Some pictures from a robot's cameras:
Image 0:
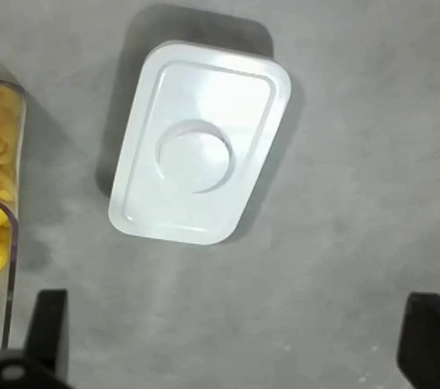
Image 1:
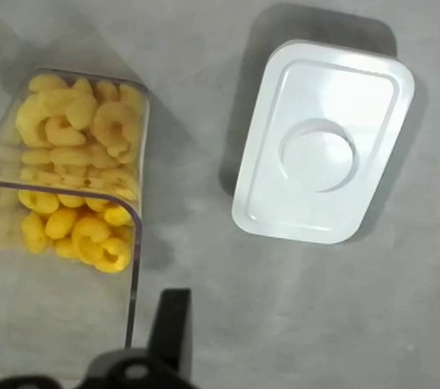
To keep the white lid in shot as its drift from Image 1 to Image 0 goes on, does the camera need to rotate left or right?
left

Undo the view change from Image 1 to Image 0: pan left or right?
left

